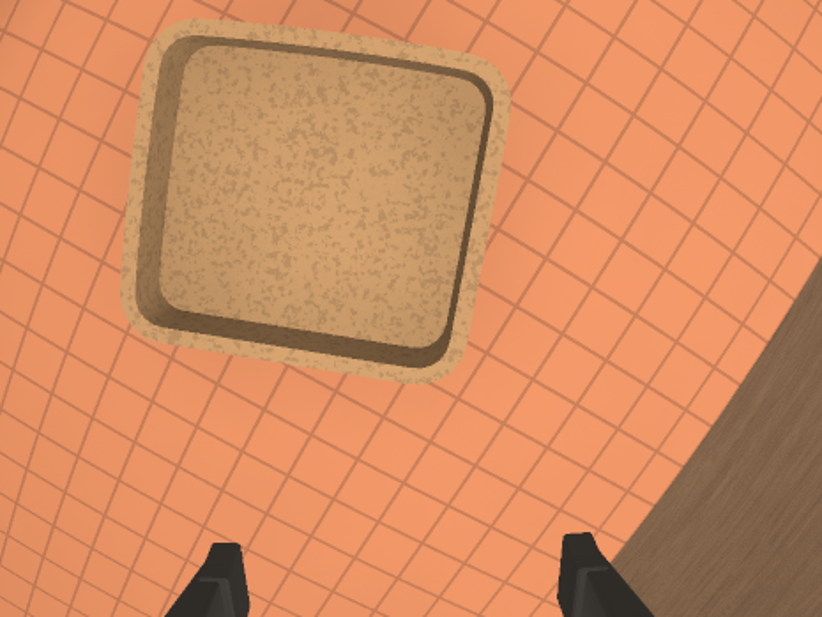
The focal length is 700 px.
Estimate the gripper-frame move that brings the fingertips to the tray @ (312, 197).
The end effector reaches the tray @ (312, 197) with its fingertips after moving 1.1 in left, 3.0 in up and 4.0 in forward.
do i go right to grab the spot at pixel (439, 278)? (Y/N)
Y
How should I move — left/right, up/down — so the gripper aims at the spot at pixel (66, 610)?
To point right at the spot at pixel (66, 610), I need to shift 6.1 in left and 4.0 in down.
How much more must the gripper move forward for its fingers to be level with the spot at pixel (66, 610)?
The approach depth from the fingertips to the spot at pixel (66, 610) is about 4.2 in.
